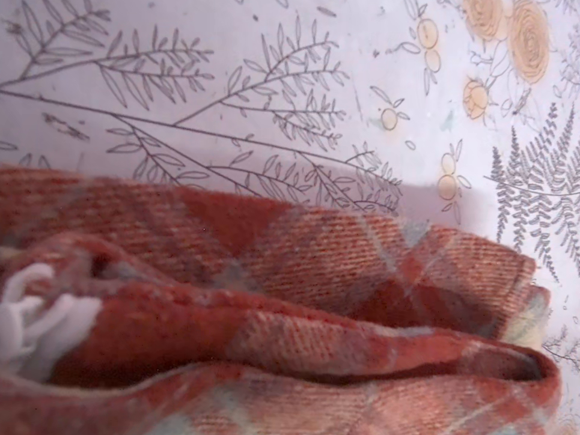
true distance the spot at (457, 353) to the spot at (339, 116) ... 0.09 m.
deeper object, the spot at (377, 397) vs the spot at (339, 116) ... The spot at (339, 116).
the spot at (457, 353) distance from lens ... 0.13 m.
the spot at (277, 328) observed depth ... 0.10 m.
the spot at (394, 165) depth from viewpoint ... 0.17 m.
